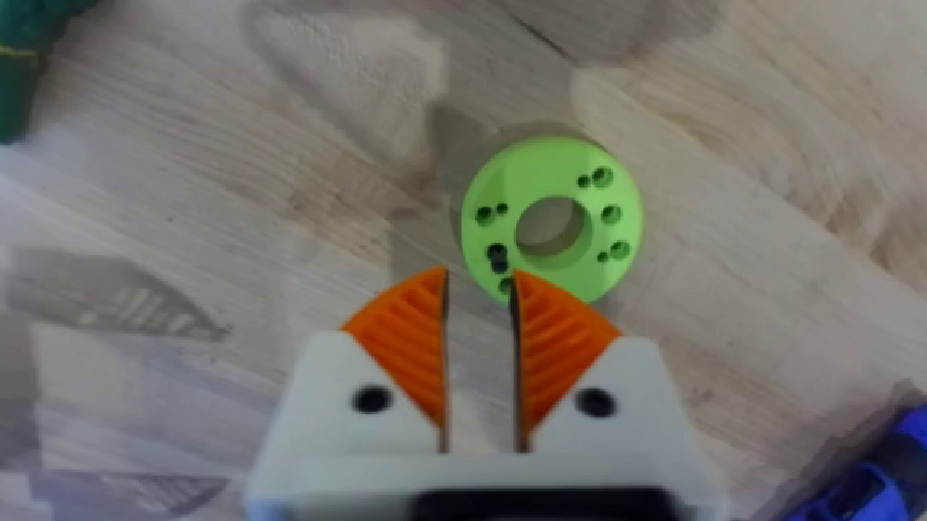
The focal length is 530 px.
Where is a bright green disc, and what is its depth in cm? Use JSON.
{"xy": [548, 167], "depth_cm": 24.4}
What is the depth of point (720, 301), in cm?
30.6
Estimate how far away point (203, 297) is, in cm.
27.8
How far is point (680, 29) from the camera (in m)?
0.240
